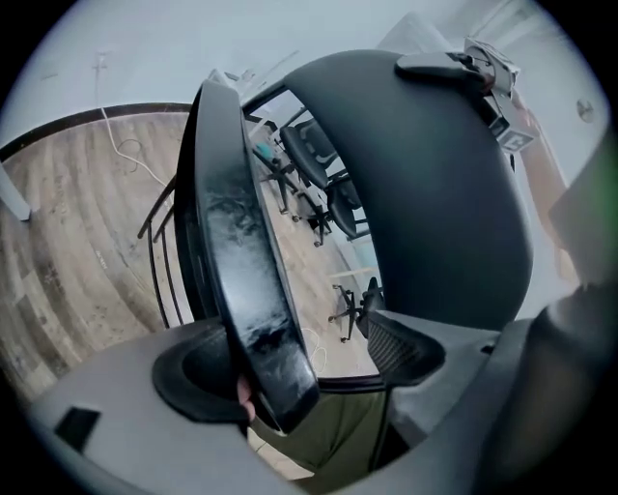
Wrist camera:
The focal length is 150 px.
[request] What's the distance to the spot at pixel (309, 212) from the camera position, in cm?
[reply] 175.4 cm
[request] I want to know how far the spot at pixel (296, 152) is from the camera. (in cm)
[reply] 86.9 cm
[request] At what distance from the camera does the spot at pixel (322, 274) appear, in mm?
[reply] 1617 mm
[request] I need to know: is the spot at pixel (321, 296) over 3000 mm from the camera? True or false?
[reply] false
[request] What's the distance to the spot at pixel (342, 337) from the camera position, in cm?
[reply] 155.3 cm
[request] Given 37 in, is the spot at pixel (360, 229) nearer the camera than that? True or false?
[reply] false
